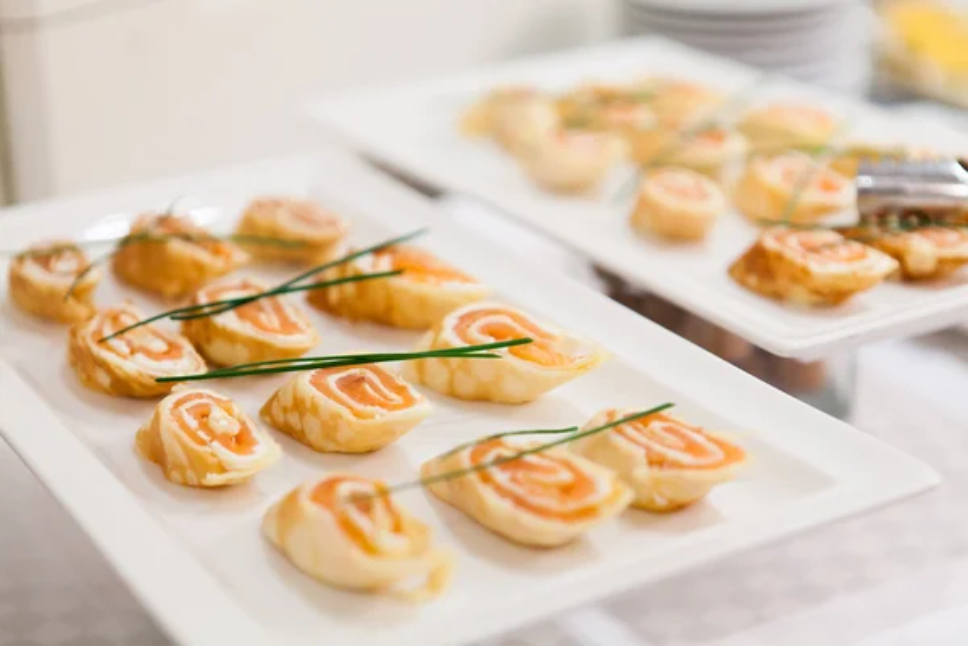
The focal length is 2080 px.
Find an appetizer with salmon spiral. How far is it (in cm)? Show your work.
Pixel: (528, 490)
Edge pixels: (421, 472), (626, 506)
Span in the image = sqrt((626 - 421)^2 + (506 - 472)^2) = 208 px
True span: about 5.6 cm
Distance from the camera = focal length * true span / span in the image = 2080 * 5.6 / 208 = 56.0 cm
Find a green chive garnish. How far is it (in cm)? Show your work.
Pixel: (346, 360)
Edge pixels: (155, 380), (533, 341)
Span in the image = sqrt((533 - 155)^2 + (380 - 341)^2) = 380 px
True span: about 11.6 cm
Distance from the camera = focal length * true span / span in the image = 2080 * 11.6 / 380 = 63.5 cm
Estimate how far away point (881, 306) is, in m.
0.684
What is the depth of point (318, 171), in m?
0.814
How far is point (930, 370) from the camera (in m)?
0.771
